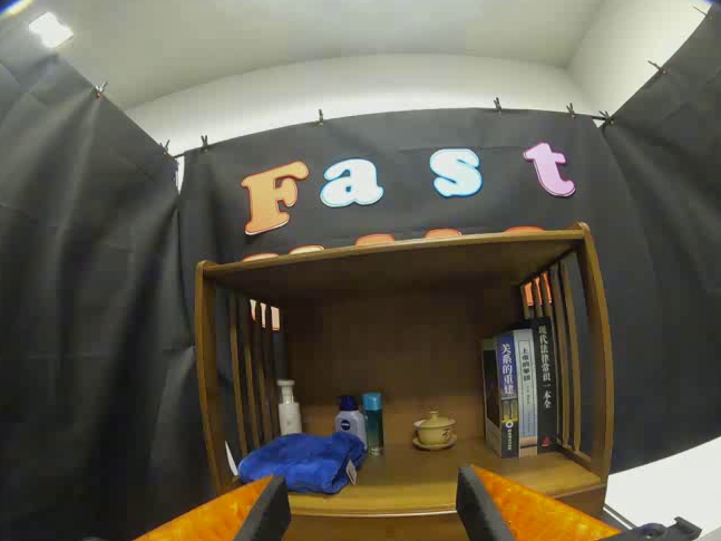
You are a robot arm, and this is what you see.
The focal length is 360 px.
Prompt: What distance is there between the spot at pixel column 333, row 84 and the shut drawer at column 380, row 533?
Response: I get 2.23 metres.

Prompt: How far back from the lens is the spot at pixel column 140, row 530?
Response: About 0.66 metres.

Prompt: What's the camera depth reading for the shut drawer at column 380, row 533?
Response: I'd estimate 0.37 metres.

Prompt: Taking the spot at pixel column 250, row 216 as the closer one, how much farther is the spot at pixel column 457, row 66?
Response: Looks like 0.41 metres.

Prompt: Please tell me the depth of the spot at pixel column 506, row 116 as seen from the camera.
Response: Its depth is about 1.55 metres.

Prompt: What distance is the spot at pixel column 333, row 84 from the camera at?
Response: It's about 1.85 metres away.

